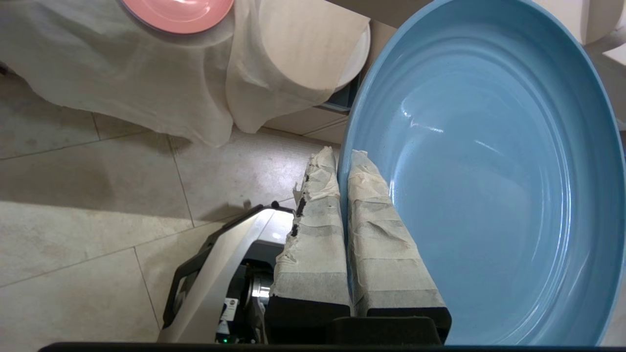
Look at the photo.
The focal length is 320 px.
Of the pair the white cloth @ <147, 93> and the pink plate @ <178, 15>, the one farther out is the white cloth.
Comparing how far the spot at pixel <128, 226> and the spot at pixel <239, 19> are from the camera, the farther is the spot at pixel <128, 226>.
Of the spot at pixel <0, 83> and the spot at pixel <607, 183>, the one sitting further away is the spot at pixel <0, 83>.
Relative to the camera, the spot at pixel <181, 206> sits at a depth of 987 mm.
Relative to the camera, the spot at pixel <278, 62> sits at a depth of 610 mm.
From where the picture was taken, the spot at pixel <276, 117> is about 871 mm away.
